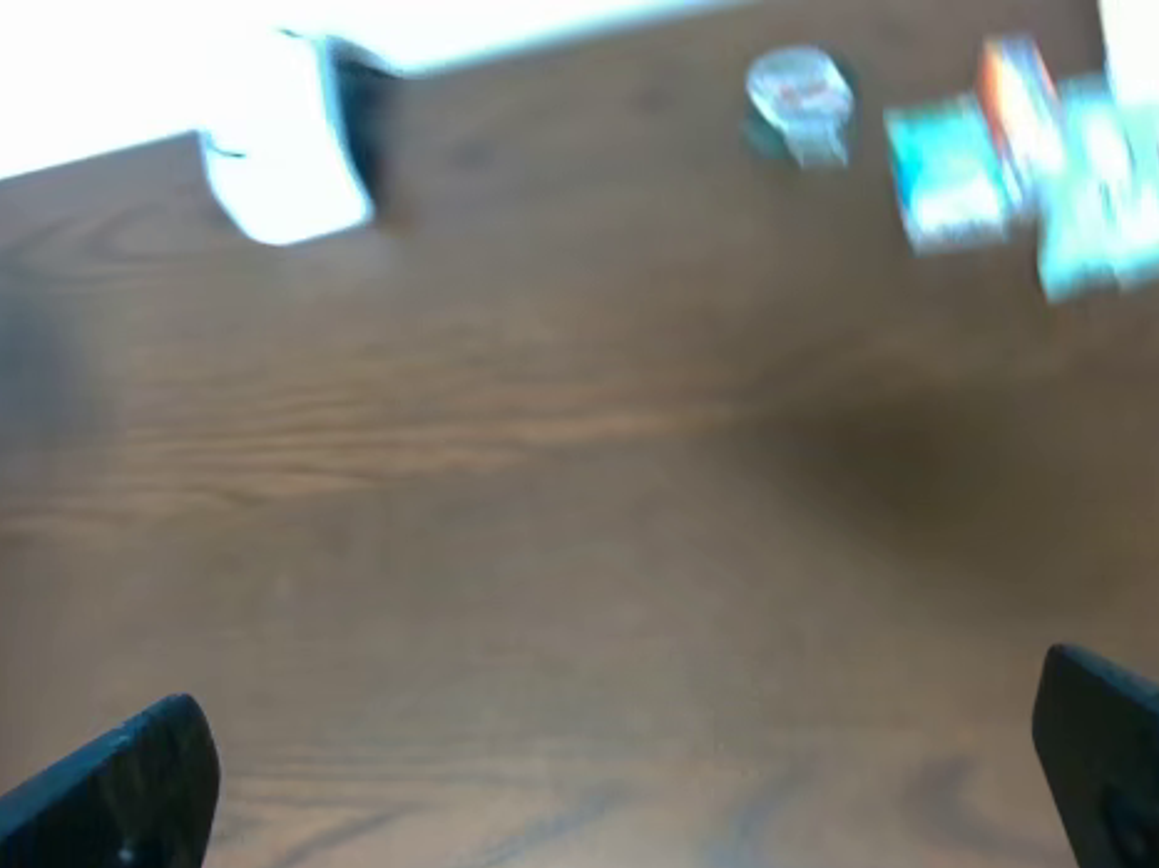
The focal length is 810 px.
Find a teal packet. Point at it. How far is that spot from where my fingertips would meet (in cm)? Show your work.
Where the fingertips would meet: at (595, 740), depth: about 9.5 cm
Teal packet: at (943, 150), depth: about 45.6 cm
Forward = object depth - fingertip depth = 45.6 - 9.5 = 36.1 cm
Right of the fingertips: about 19.7 cm
Down from the fingertips: about -20.2 cm
Straight-line distance = sqrt(forward^2 + right^2 + down^2) = sqrt(36.1^2 + 19.7^2 + (-20.2)^2) = 45.8 cm
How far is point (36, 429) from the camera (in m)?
0.56
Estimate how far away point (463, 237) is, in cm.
54.2
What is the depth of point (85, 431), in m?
0.55
